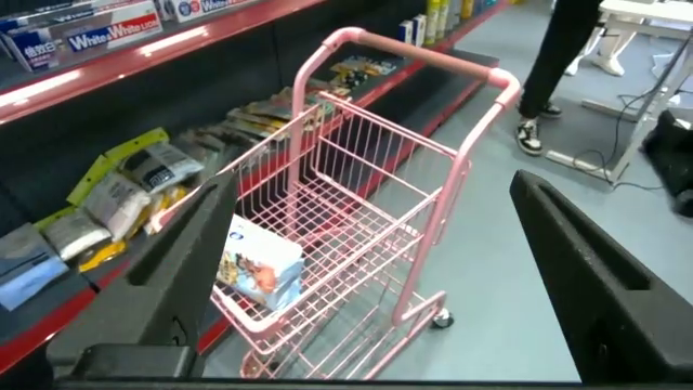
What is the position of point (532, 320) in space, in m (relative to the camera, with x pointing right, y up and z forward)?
(0.650, -0.429, 1.197)

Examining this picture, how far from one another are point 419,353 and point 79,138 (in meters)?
1.133

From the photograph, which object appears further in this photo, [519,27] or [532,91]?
[519,27]

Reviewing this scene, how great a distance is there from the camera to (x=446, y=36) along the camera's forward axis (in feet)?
5.470

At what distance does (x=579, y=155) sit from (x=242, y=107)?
1.653m

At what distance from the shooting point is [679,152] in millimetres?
1623

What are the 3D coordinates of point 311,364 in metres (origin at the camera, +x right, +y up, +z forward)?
(-0.093, -0.530, 1.099)

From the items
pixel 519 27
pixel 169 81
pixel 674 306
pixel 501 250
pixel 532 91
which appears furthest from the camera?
pixel 519 27

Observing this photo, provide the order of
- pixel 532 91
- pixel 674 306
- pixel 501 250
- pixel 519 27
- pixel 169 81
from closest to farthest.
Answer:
pixel 674 306 → pixel 169 81 → pixel 501 250 → pixel 532 91 → pixel 519 27

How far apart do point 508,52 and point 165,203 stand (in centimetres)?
256.9

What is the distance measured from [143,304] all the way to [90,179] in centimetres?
103.1

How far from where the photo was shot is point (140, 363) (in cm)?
6.2

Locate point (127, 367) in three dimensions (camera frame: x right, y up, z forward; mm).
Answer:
(-37, -30, 62)

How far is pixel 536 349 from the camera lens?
1.125 metres

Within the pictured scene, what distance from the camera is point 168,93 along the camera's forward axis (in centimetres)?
100.5

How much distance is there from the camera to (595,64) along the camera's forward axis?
2.526m

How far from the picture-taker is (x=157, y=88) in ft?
3.195

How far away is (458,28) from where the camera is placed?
1.723 metres

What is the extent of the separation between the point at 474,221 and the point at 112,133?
132.3cm

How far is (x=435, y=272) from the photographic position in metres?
1.330

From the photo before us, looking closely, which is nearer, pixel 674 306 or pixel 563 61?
pixel 674 306

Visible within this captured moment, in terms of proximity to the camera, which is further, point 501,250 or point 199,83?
point 501,250

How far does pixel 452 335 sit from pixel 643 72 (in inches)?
100.71
